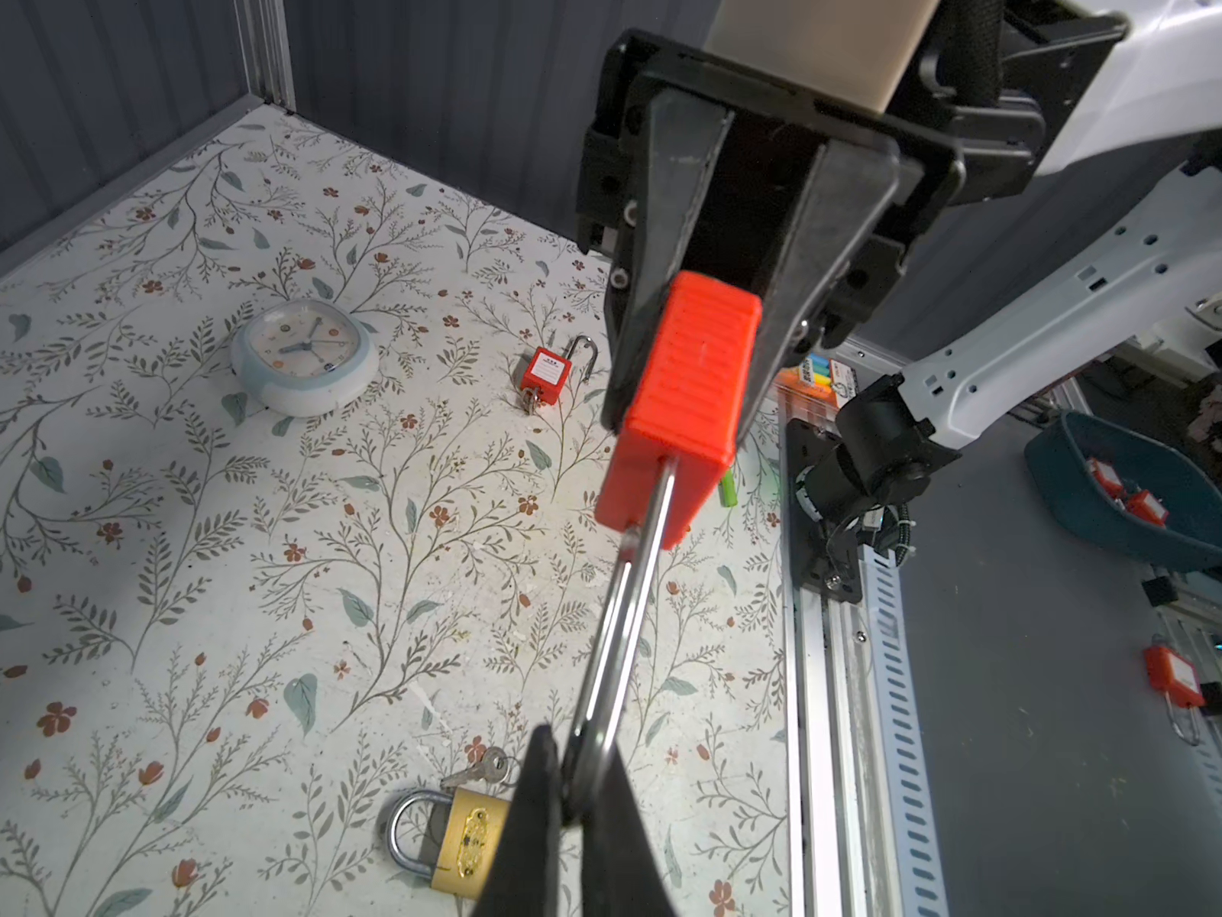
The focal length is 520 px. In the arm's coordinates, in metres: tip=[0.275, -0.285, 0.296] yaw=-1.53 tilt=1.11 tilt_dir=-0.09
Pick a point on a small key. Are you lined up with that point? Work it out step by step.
Small key: pixel (493, 769)
Going straight down, the gripper lands at: (451, 829)
Gap right in the image ≈ 0.024 m
Gap up in the image ≈ 0.031 m
Image right, in the arm's axes = (cos(yaw), sin(yaw)) = (cos(-1.53), sin(-1.53)) = (0.041, -0.999)
Image up, in the arm's axes = (-sin(yaw), cos(yaw)) = (0.999, 0.041)
Move = gap right × image right + gap up × image up = 0.024 × (0.041, -0.999) + 0.031 × (0.999, 0.041) = (0.032, -0.023) m
Target = tip + move = (0.275, -0.285) + (0.032, -0.023) = (0.307, -0.308) m
Distance to move = √(0.032² + (-0.023)²) = 0.039 m
Lined up (within 0.02 m)? 0.039 ≥ 0.02, so no
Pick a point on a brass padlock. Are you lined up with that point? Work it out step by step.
Brass padlock: pixel (457, 873)
Going straight down, the gripper lands at: (451, 829)
Gap right in the image ≈ 0.006 m
Gap up in the image ≈ -0.020 m
Image right, in the arm's axes = (cos(yaw), sin(yaw)) = (cos(-1.53), sin(-1.53)) = (0.041, -0.999)
Image up, in the arm's axes = (-sin(yaw), cos(yaw)) = (0.999, 0.041)
Move = gap right × image right + gap up × image up = 0.006 × (0.041, -0.999) + (-0.020) × (0.999, 0.041) = (-0.020, -0.007) m
Target = tip + move = (0.275, -0.285) + (-0.020, -0.007) = (0.255, -0.292) m
Distance to move = √((-0.020)² + (-0.007)²) = 0.021 m
Lined up (within 0.02 m)? 0.021 ≥ 0.02, so no
